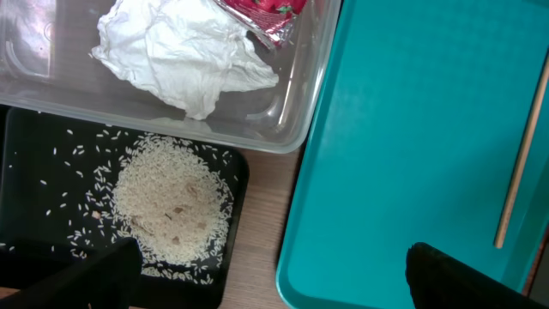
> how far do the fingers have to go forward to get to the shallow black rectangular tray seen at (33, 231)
0.17 m
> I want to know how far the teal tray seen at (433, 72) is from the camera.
0.31 m
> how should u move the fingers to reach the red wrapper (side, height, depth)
Left 0.01 m / up 0.08 m / forward 0.22 m
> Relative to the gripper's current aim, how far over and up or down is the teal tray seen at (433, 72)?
Right 0.18 m / up 0.02 m
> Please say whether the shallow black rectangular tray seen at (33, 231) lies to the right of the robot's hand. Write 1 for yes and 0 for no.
0
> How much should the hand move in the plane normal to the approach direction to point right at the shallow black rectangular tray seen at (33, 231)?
Left 0.27 m / down 0.14 m
